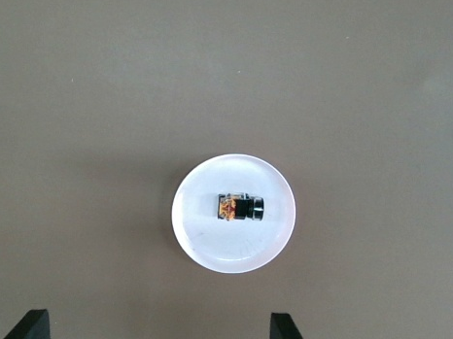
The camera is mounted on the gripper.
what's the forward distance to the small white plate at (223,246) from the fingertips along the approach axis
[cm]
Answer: 41.9 cm
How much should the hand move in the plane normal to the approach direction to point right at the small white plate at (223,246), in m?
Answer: Right 0.070 m and down 0.085 m
